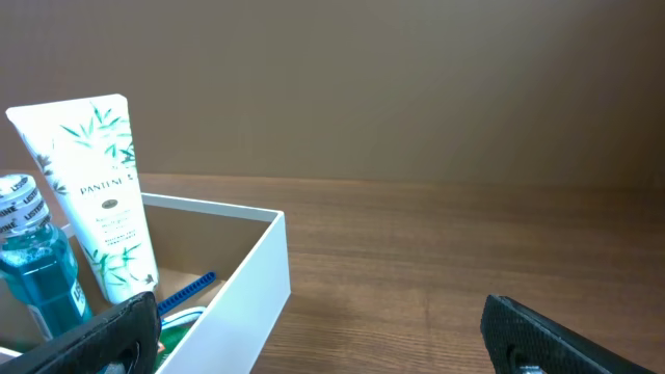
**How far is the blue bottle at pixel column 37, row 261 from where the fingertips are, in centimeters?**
22.0

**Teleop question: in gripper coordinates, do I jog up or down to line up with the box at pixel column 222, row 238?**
down

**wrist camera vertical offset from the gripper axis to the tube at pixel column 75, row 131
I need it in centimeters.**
up: 0.2

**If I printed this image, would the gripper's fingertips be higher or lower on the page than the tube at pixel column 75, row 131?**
lower

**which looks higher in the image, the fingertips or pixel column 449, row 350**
the fingertips

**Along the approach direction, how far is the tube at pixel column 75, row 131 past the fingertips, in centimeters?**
18.0

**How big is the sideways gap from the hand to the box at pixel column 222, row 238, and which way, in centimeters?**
left: 11.3

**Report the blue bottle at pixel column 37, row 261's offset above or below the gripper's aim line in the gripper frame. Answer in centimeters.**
down: 6.1

